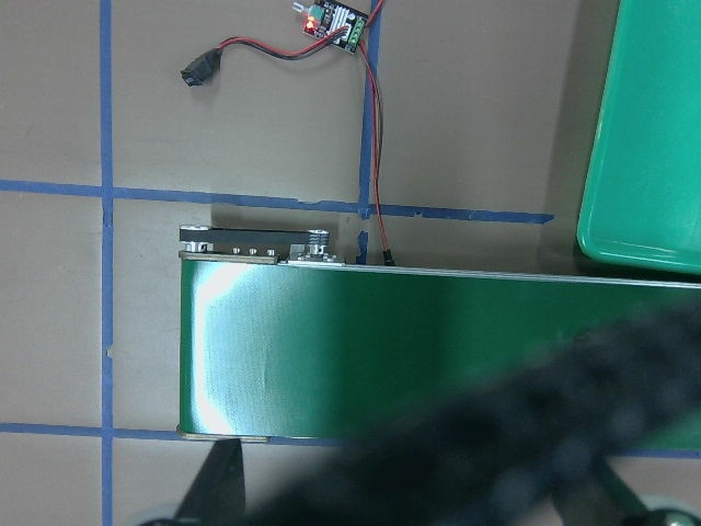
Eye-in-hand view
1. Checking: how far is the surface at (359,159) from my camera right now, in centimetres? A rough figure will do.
~48cm
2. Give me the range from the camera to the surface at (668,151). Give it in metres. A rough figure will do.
~0.49m
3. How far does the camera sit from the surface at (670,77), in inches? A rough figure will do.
~19in
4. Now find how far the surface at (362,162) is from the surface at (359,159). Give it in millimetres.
~4mm
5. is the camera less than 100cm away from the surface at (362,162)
yes
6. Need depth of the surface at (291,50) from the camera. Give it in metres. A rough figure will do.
~0.46m
